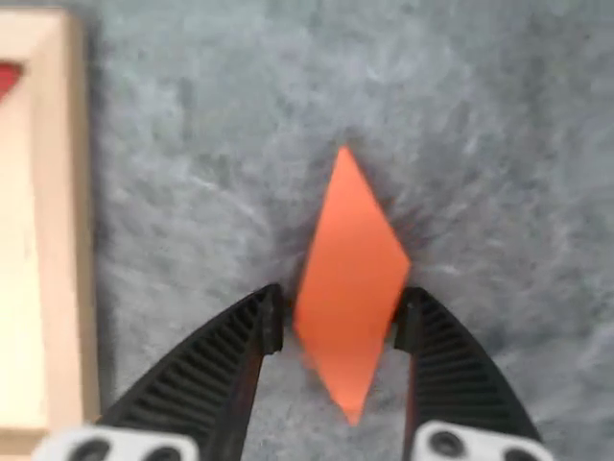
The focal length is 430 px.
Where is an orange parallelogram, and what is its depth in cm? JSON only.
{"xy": [350, 279], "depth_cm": 11.3}
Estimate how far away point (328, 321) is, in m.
0.116
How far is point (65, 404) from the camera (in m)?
0.119
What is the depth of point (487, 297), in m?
0.124
